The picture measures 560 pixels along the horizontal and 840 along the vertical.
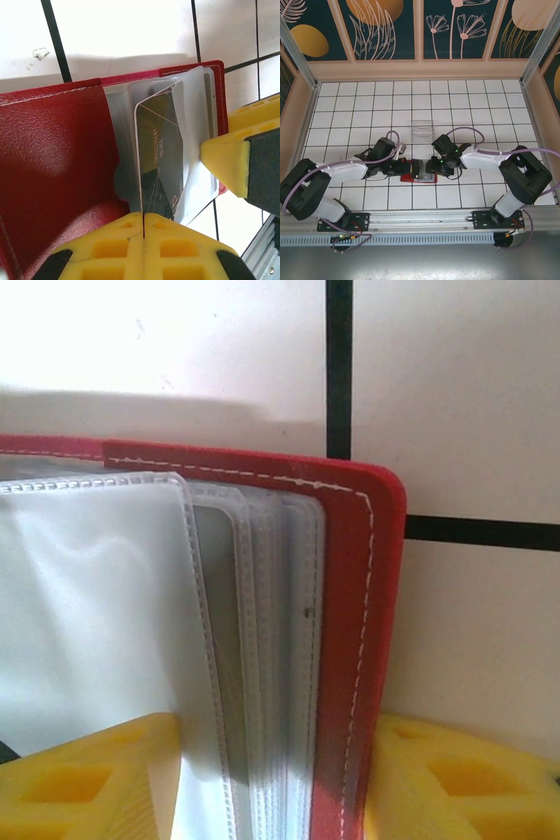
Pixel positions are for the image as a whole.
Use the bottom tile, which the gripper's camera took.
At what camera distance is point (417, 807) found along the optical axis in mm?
60

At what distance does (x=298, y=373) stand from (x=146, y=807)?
7.1cm

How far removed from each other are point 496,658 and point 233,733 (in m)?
0.046

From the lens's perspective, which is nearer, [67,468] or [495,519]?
[495,519]

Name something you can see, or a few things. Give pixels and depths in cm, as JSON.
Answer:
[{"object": "red cover", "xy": [359, 631], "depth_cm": 7.0}]

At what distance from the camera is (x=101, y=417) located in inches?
3.48

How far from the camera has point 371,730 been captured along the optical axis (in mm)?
78

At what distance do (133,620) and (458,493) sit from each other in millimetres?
58

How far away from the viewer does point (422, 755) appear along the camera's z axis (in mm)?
70

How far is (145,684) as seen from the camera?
86 mm

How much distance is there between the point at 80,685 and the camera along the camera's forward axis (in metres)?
0.094

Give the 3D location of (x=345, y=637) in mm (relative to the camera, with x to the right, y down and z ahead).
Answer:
(10, 12, 72)

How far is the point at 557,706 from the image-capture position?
7.3cm

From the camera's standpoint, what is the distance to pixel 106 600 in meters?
0.082

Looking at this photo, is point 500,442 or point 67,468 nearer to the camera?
point 500,442

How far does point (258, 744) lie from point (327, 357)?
2.56 inches

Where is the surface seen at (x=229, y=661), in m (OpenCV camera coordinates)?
(-0.009, 0.017, 0.077)
